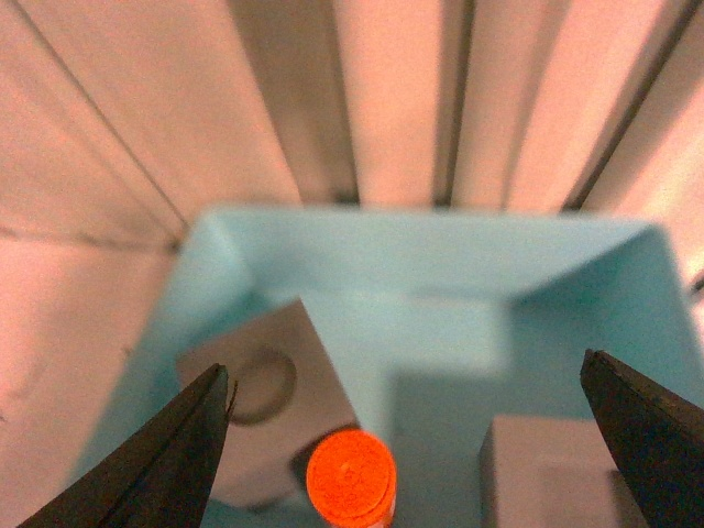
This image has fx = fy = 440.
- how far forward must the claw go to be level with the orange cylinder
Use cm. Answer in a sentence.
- The approach-axis offset between the TCP and the orange cylinder is 6.3 centimetres.
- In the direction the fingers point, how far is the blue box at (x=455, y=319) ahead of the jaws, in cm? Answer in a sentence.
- In the pointing direction, the distance still to close between the jaws and the blue box is 21.6 centimetres.
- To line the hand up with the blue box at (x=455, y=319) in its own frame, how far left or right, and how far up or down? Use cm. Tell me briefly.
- The gripper should go 7.6 centimetres right and 14.7 centimetres down.
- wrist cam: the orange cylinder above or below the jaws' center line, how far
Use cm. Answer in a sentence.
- The up/down offset of the orange cylinder from the tool axis, in the gripper's frame, is 13.2 centimetres down.
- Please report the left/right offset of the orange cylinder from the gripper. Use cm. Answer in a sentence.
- The lateral shift required before the jaws line up with the orange cylinder is 0.9 centimetres left.
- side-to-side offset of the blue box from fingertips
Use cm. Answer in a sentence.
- Relative to the jaws, the side-to-side position of the blue box is 7.6 centimetres right.
